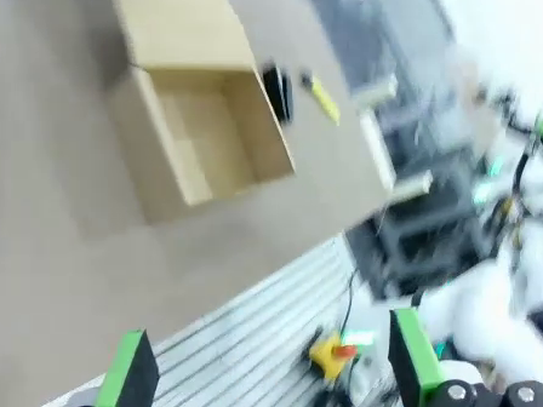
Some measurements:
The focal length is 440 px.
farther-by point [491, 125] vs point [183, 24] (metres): 2.053
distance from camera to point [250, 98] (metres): 0.708
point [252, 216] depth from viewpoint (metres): 0.715
